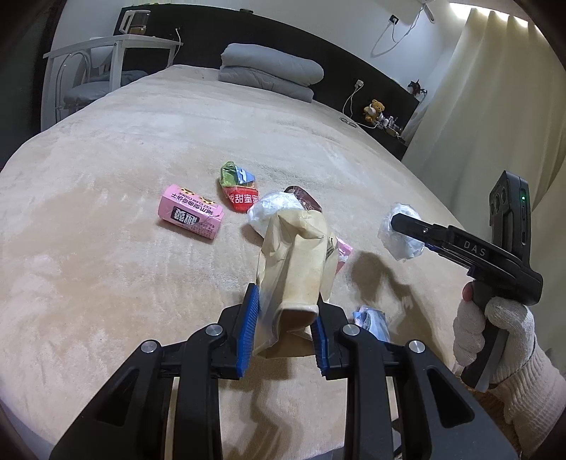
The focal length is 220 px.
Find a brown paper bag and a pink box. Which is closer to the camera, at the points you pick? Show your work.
Brown paper bag: pixel (297, 262), depth: about 10.1 cm
Pink box: pixel (195, 213), depth: about 19.1 cm
Comparison: 10.1 < 19.1
Answer: brown paper bag
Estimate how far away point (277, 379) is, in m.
0.147
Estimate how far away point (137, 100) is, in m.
0.406
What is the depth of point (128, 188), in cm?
20.3
